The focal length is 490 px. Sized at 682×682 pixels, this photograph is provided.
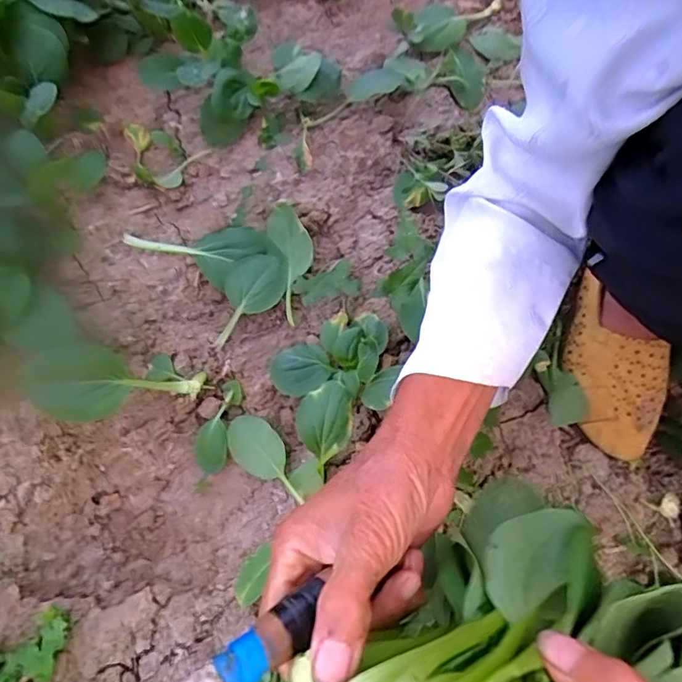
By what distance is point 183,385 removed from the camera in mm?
515

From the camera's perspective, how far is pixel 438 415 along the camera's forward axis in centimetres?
26.7

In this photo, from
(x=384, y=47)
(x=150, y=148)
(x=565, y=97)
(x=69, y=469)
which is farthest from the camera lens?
(x=384, y=47)

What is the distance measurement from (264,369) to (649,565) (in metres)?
0.406

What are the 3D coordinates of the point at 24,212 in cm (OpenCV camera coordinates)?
(-33.8, -13.7, 52.6)

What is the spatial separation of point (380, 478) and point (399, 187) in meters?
0.412

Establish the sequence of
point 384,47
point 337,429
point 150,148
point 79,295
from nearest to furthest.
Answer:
point 337,429
point 79,295
point 150,148
point 384,47

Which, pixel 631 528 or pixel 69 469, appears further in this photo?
pixel 69 469

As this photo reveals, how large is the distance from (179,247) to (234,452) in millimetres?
235

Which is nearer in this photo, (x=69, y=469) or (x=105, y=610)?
(x=105, y=610)

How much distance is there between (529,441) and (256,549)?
271 mm

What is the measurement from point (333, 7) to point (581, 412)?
2.036ft

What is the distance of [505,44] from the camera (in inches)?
26.04

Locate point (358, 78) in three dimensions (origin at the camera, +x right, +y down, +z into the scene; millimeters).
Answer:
(23, -337, 633)

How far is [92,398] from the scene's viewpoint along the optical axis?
1.496 feet

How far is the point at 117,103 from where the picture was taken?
641 millimetres

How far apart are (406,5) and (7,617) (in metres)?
0.844

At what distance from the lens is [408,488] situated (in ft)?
0.772

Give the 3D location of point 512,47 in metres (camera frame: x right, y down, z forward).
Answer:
(0.231, -0.394, 0.664)

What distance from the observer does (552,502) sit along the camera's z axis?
0.449 meters

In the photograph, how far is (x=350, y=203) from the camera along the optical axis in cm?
56.7

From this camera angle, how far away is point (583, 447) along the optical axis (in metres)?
0.464

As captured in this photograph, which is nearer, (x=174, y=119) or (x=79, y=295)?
(x=79, y=295)
